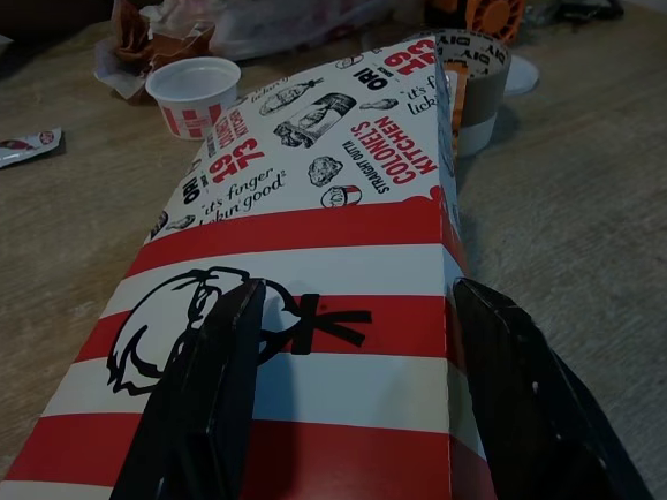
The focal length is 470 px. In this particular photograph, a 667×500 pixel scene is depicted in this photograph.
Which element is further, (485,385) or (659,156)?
(659,156)

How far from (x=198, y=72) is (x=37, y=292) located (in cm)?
20.9

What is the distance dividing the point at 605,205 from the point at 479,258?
97 millimetres

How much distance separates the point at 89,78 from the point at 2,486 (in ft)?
1.374

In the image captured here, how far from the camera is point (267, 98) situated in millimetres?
212

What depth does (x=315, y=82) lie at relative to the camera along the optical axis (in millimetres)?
203

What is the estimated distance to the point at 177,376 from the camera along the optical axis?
77 mm

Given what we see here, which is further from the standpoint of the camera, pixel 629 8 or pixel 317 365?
pixel 629 8

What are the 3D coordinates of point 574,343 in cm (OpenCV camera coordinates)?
(11.5, 4.5, 22.2)

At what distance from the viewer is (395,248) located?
4.92 inches

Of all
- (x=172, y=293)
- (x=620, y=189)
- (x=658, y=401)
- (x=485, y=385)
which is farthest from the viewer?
(x=620, y=189)

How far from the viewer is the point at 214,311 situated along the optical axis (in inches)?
3.81

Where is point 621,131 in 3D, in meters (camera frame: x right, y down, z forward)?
(0.214, -0.088, 0.343)

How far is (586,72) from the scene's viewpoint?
1.355 ft

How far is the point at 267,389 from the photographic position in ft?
0.353

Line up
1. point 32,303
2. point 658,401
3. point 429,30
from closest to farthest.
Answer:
point 658,401 → point 32,303 → point 429,30

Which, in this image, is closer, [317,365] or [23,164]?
[317,365]

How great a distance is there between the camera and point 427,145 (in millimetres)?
147

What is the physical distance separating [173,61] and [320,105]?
26.1cm

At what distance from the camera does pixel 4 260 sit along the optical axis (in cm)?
27.1

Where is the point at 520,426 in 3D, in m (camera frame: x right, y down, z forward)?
(0.030, 0.029, 0.075)

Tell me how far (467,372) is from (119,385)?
0.090m

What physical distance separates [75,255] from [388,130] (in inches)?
8.27
